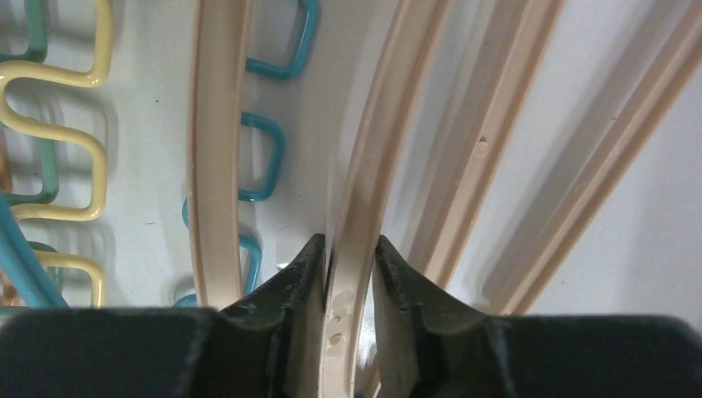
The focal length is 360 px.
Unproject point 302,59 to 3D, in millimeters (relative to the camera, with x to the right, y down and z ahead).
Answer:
(-19, -50, 128)

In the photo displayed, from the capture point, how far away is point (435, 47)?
0.419 ft

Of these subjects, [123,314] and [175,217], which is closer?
[123,314]

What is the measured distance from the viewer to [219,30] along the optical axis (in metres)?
0.11

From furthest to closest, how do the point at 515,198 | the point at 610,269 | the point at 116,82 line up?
1. the point at 610,269
2. the point at 515,198
3. the point at 116,82

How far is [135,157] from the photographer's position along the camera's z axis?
0.13 m

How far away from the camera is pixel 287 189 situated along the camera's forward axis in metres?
0.14

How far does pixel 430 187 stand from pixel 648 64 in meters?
0.10

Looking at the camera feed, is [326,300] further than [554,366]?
Yes

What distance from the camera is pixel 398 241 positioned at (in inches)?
6.05

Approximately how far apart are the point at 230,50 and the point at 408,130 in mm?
69

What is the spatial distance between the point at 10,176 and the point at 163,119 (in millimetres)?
59

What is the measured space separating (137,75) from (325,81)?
0.216 ft

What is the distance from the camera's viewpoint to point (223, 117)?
0.381ft

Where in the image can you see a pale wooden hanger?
(368, 182)

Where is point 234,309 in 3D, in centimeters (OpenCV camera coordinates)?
(-2.5, 2.3, 7.5)

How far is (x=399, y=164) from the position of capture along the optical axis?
14.3cm

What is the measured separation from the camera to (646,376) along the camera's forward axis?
1.22 inches
